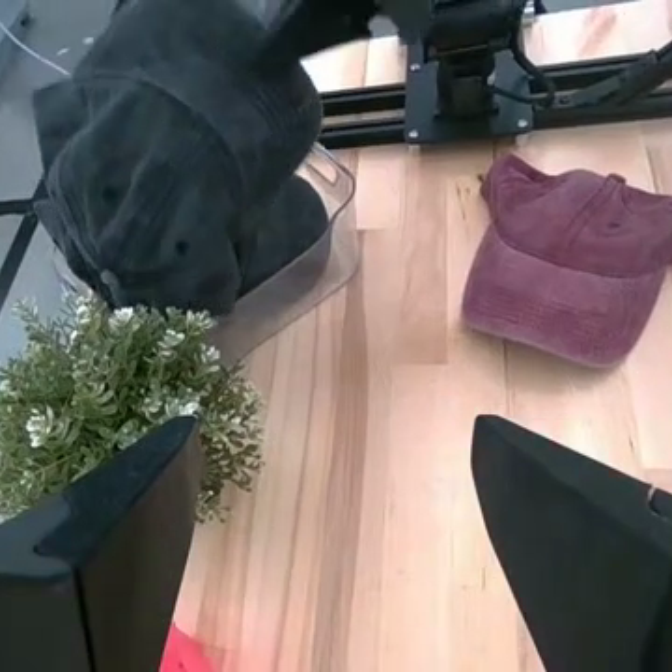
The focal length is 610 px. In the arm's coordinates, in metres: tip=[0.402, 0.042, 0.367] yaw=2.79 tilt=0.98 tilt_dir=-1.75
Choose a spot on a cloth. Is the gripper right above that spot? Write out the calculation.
Cloth: pixel (178, 129)
Going straight down, the gripper lands: below the image
Error right in the image ≈ -0.115 m
Error up in the image ≈ 0.293 m
Image right, in the arm's axes = (cos(yaw), sin(yaw)) = (cos(2.79), sin(2.79)) = (-0.939, 0.344)
Image up, in the arm's axes = (-sin(yaw), cos(yaw)) = (-0.344, -0.939)
Move = error right * image right + error up * image up = -0.115 * (-0.939, 0.344) + 0.293 * (-0.344, -0.939) = (0.007, -0.315) m
Goal = tip + move = (0.402, 0.042) + (0.007, -0.315) = (0.409, -0.273) m
Length of the move = sqrt(0.007^2 + (-0.315)^2) = 0.315 m
Lined up (within 0.02 m)? 0.315 >= 0.02, so no
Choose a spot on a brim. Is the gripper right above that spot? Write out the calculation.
Brim: pixel (568, 310)
Going straight down, the gripper lands: below the image
Error right in the image ≈ 0.136 m
Error up in the image ≈ 0.246 m
Image right, in the arm's axes = (cos(yaw), sin(yaw)) = (cos(2.79), sin(2.79)) = (-0.939, 0.344)
Image up, in the arm's axes = (-sin(yaw), cos(yaw)) = (-0.344, -0.939)
Move = error right * image right + error up * image up = 0.136 * (-0.939, 0.344) + 0.246 * (-0.344, -0.939) = (-0.212, -0.184) m
Goal = tip + move = (0.402, 0.042) + (-0.212, -0.184) = (0.190, -0.142) m
Length of the move = sqrt((-0.212)^2 + (-0.184)^2) = 0.281 m
Lined up (within 0.02 m)? 0.281 >= 0.02, so no
